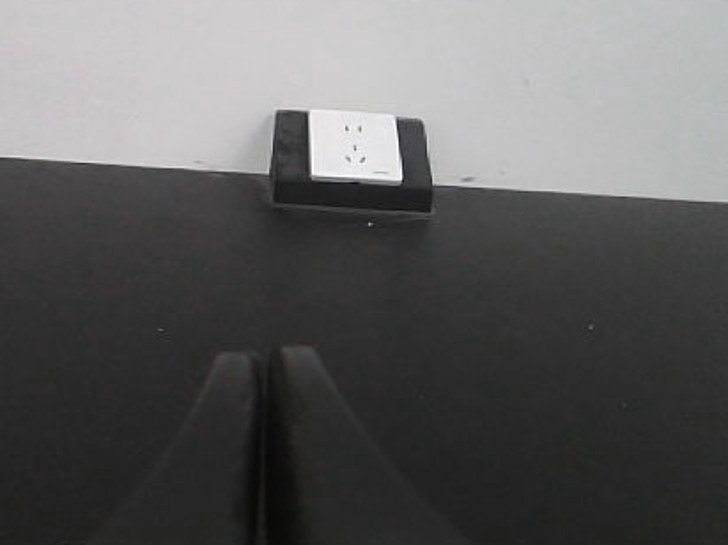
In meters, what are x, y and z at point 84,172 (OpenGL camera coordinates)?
(-0.269, 0.096, -0.815)

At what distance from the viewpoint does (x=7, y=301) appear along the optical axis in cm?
56.2

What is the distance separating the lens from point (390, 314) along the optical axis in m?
0.615

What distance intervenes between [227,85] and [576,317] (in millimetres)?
396

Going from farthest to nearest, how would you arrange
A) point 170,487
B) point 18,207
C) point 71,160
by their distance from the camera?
point 71,160 → point 18,207 → point 170,487

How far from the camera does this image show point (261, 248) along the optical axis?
695 mm

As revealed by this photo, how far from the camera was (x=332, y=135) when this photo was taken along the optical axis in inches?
32.36

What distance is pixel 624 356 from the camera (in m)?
0.602

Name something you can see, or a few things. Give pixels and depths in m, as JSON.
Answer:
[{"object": "socket block", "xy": [353, 158], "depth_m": 0.809}]

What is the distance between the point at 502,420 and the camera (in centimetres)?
51.1

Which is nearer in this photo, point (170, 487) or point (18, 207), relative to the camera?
point (170, 487)

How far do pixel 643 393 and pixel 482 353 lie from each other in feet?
0.315

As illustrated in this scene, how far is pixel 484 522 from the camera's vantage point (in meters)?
0.429

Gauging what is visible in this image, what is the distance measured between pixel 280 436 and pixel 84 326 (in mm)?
474

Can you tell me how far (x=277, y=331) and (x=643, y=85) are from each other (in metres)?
0.513

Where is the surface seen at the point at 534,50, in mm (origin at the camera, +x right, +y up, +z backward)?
(165, 217, -859)

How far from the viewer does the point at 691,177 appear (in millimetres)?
944

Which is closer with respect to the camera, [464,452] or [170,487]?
[170,487]
